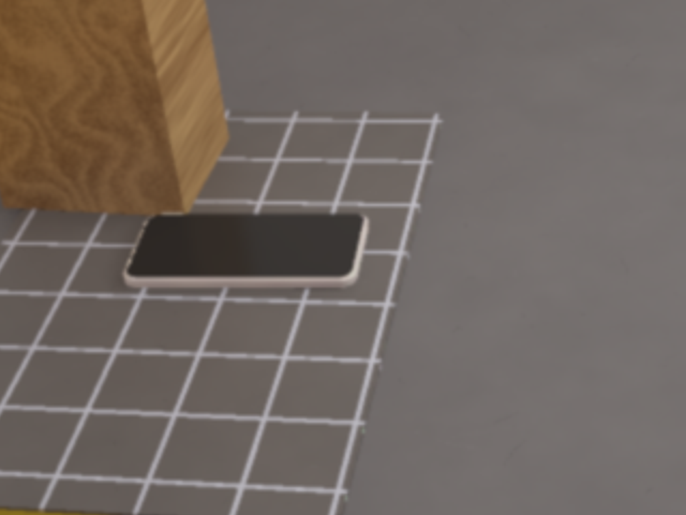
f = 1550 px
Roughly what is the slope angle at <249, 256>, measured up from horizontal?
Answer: 0°
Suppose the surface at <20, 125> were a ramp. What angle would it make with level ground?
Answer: 90°
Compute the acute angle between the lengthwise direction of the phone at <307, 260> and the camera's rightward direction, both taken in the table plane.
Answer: 8°
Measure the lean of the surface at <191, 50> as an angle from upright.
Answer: 0°
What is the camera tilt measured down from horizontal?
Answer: 36°
